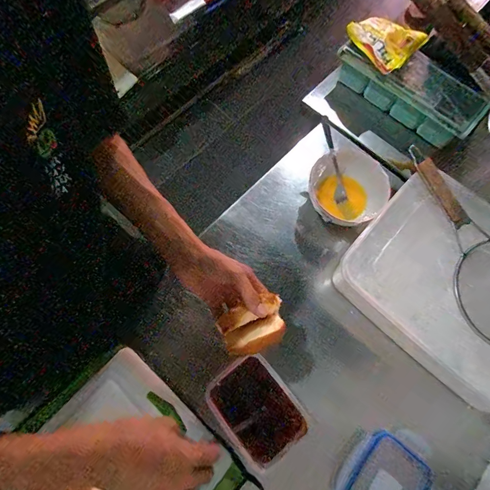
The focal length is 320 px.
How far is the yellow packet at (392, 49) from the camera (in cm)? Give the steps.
Endpoints: (351, 21), (397, 69)
Physical size ≈ 13.9 cm
Apparent size = sqrt((397 - 351)^2 + (69 - 21)^2) = 66 px
Depth = focal length * physical size / apparent size = 320 * 13.9 / 66 = 67.4 cm
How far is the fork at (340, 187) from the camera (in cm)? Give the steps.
Endpoints: (326, 119), (341, 205)
Physical size ≈ 16.5 cm
Apparent size = sqrt((341 - 326)^2 + (205 - 119)^2) = 87 px
Depth = focal length * physical size / apparent size = 320 * 16.5 / 87 = 60.7 cm
